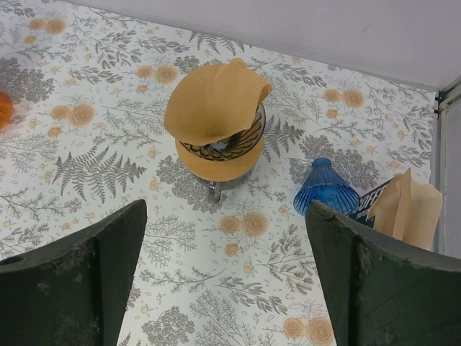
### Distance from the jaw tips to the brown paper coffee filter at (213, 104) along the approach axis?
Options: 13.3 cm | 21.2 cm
21.2 cm

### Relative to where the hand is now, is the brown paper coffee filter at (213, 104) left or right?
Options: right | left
left

